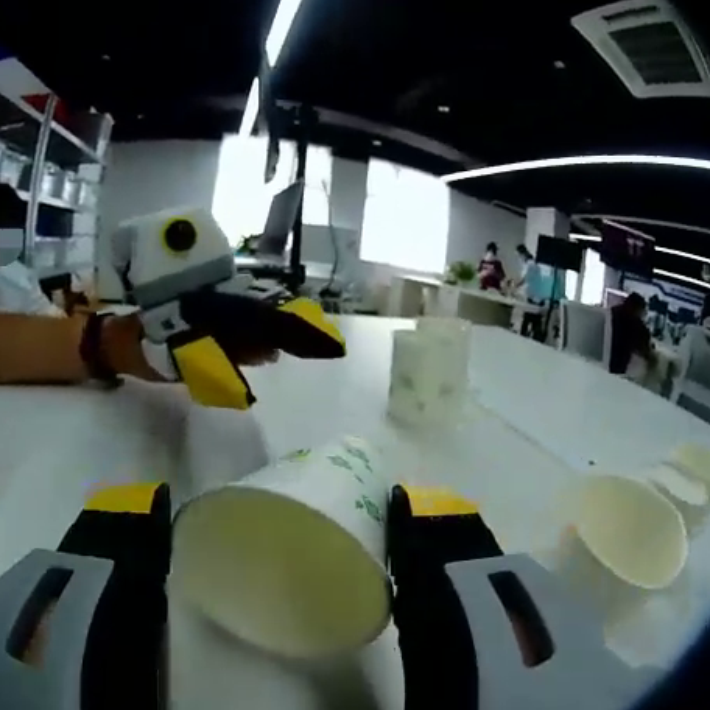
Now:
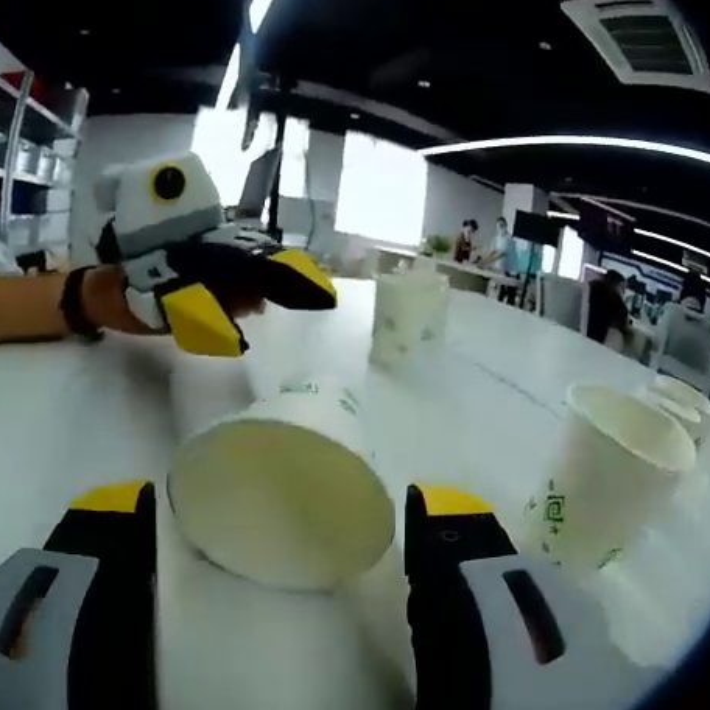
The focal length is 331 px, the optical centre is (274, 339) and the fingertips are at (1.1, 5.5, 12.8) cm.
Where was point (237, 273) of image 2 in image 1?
[248, 324]
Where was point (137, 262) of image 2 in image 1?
[152, 312]
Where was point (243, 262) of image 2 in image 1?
[254, 313]
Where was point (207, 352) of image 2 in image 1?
[217, 404]
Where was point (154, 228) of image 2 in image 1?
[168, 278]
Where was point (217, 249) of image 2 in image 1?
[228, 300]
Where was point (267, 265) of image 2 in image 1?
[277, 316]
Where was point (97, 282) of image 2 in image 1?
[115, 331]
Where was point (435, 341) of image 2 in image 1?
[454, 395]
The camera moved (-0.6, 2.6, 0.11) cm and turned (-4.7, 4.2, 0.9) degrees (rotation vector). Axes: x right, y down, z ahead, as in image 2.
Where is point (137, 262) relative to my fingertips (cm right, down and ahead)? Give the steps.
Match in image 1: (152, 312)
Lens distortion: too large to triangulate
Depth by eye ≈ 19.8 cm
Right of the camera ≈ -8.9 cm
Down from the camera ≈ -5.0 cm
From the fingertips = (right, down, depth) - fingertips = (-8.9, -5.0, 19.8) - (1.1, 5.5, 12.8) = (-10.0, -10.5, 7.0) cm
Between the fingers? no
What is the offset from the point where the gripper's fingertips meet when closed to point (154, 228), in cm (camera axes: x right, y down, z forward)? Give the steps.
Match in image 1: (168, 278)
Lens distortion: too large to triangulate
Depth by eye ≈ 20.2 cm
Right of the camera ≈ -8.0 cm
Down from the camera ≈ -7.4 cm
From the fingertips = (right, down, depth) - fingertips = (-8.0, -7.4, 20.2) - (1.1, 5.5, 12.8) = (-9.1, -12.9, 7.4) cm
Between the fingers? no
